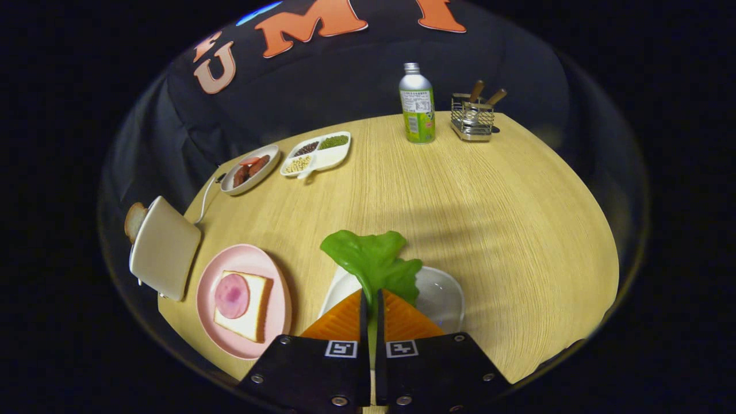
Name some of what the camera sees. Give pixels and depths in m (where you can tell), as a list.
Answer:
- green leaf (374,259): 0.170 m
- cream toaster (164,247)
- white tray (443,293): 0.162 m
- wire utensil holder (472,117)
- round wooden table (460,201): 0.249 m
- green bottle (418,106): 0.278 m

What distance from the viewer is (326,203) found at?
30.2 cm

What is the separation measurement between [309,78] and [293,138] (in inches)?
10.41

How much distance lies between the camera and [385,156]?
35.7 centimetres

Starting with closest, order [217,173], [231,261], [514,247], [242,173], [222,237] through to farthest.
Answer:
1. [514,247]
2. [231,261]
3. [222,237]
4. [242,173]
5. [217,173]

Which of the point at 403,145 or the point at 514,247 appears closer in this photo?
the point at 514,247

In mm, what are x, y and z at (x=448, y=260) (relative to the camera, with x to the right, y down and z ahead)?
(86, 60, 197)

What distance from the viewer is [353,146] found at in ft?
1.349

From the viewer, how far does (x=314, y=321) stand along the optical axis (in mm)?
176

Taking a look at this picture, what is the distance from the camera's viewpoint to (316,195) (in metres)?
0.320

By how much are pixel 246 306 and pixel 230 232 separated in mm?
212

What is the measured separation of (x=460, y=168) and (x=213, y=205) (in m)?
0.631

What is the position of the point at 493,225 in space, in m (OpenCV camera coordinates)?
(0.158, 0.016, 0.212)

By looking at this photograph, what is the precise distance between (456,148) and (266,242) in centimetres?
40.1

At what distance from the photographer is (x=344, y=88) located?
0.494 m

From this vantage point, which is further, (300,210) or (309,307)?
(300,210)

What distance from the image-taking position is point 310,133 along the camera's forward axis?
539 mm

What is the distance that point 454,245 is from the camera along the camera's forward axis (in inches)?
8.20
